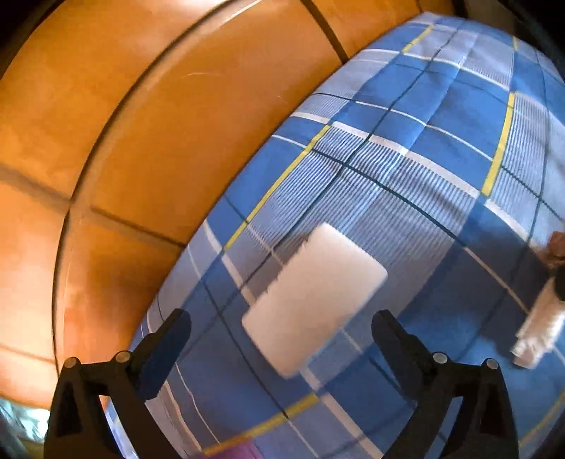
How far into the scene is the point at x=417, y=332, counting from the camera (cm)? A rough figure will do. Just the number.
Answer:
11
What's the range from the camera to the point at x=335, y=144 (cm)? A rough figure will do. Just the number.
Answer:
18
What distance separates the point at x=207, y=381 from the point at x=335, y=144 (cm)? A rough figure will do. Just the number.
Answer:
26
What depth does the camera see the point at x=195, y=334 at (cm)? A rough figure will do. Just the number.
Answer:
21
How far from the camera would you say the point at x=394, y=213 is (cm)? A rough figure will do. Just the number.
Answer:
14
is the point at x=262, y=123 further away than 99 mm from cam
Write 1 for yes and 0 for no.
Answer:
1
